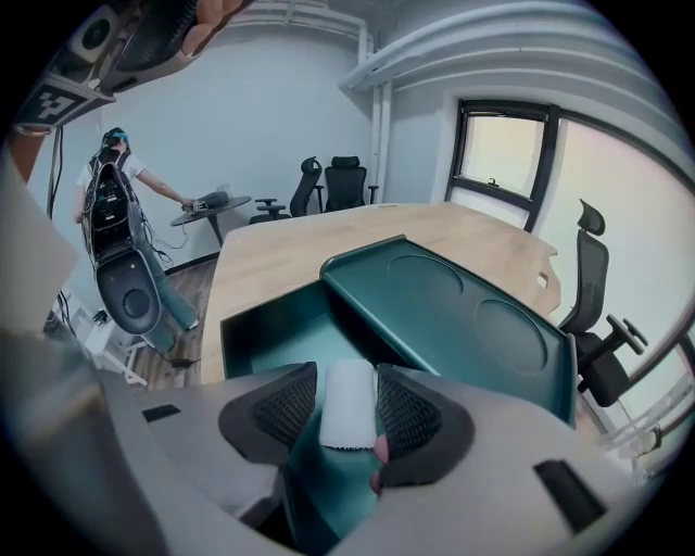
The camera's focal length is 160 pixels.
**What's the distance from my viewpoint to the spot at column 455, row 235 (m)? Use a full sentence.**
Relative to the camera, the spot at column 455, row 235 sits at a depth of 0.45 metres.

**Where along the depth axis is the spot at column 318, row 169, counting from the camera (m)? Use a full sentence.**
The distance between the lens and the spot at column 318, row 169 is 1.34 metres.

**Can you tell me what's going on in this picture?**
A gripper holds a small white object over an open container on a wooden table, while a person wearing bulky gear on their back stands by a small round table in the background.

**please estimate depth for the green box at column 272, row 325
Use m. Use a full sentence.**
The depth at the green box at column 272, row 325 is 0.16 metres.

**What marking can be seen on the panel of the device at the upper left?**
It has a black and white square marker with a blocky, pixel-like pattern.

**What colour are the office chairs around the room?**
The office chairs are black.

